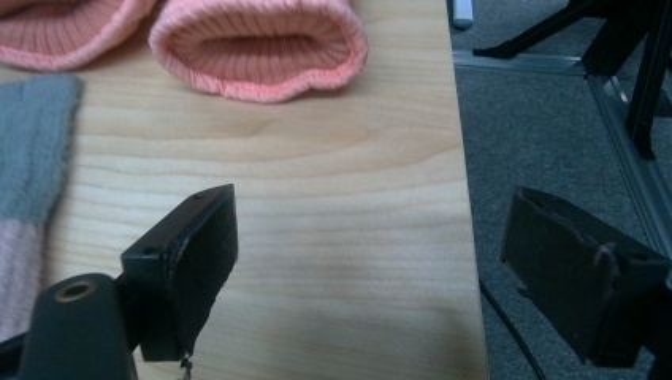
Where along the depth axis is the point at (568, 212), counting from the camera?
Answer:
7.7 centimetres
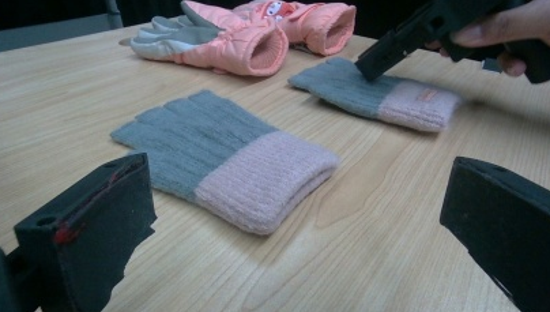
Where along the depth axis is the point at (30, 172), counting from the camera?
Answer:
19.2 centimetres
